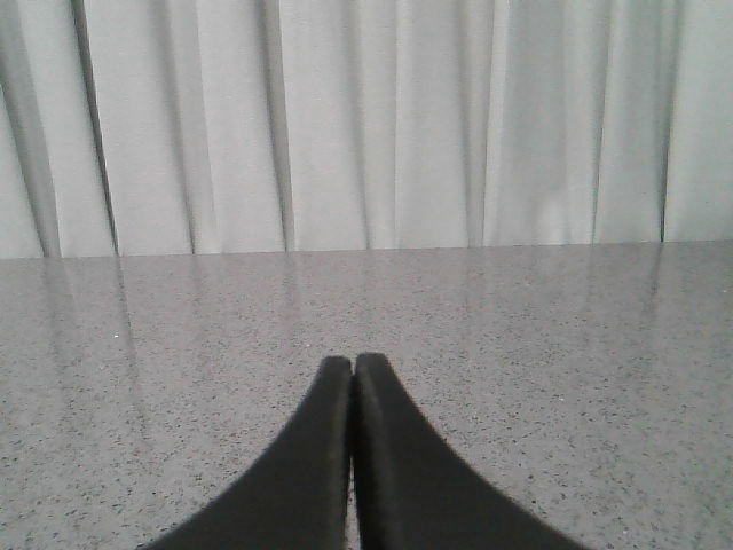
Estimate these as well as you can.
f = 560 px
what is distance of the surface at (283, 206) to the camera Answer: 0.784 meters
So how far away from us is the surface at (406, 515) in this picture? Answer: 0.063 meters
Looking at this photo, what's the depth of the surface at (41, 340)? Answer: 0.538 meters
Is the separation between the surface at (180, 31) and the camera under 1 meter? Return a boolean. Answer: true
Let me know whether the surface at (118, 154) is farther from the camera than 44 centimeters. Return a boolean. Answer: true
